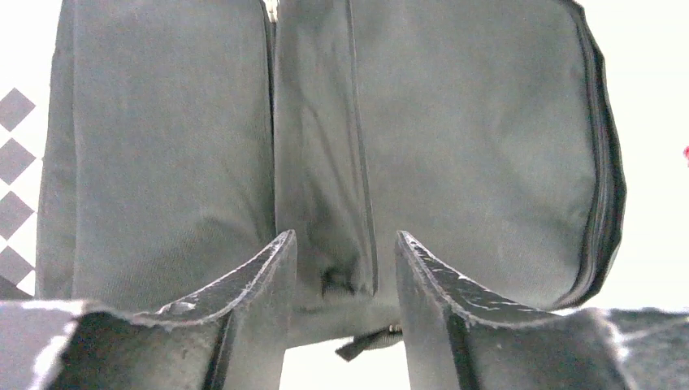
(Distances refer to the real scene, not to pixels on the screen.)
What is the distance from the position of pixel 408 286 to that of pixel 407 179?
0.14 m

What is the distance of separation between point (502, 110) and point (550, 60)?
4.8 cm

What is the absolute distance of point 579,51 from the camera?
24.9 centimetres

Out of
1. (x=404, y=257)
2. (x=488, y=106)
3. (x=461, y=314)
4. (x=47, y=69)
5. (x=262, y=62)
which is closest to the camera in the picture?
(x=461, y=314)

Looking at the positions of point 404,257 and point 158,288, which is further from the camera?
point 158,288

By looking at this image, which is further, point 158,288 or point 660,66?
point 660,66

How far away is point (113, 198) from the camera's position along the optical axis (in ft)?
0.62

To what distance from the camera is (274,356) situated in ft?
0.34

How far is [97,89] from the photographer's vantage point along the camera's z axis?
20.2 cm

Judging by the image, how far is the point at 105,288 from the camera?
0.18 m

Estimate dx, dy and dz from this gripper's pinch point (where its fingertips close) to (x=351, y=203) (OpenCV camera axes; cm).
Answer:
(0.3, -1.4, 6.8)

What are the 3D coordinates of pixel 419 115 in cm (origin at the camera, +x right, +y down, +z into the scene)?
(5.1, -5.9, 25.6)

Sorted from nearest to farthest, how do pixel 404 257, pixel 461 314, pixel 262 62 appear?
1. pixel 461 314
2. pixel 404 257
3. pixel 262 62

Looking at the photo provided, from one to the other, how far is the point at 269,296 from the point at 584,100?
0.26 m

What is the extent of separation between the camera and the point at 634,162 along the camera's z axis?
34.9 centimetres

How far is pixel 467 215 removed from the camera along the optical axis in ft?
0.82

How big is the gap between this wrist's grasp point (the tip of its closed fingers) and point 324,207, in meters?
0.07

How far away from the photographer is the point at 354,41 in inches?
9.41

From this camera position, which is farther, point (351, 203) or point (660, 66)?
point (660, 66)

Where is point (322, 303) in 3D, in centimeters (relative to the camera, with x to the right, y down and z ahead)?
(-1.6, 6.2, 20.4)

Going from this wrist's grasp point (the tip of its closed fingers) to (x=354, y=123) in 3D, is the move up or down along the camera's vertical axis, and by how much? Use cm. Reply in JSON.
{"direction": "up", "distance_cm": 6.6}

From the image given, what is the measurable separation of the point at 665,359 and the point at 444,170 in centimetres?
23.2

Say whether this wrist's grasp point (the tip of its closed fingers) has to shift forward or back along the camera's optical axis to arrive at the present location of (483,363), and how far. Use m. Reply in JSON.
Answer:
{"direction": "back", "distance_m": 0.095}

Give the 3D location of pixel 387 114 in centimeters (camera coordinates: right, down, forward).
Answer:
(2.6, -5.7, 24.8)

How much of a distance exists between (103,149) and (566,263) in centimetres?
30.2

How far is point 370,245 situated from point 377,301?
0.114 feet

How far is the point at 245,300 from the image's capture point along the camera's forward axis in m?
0.08
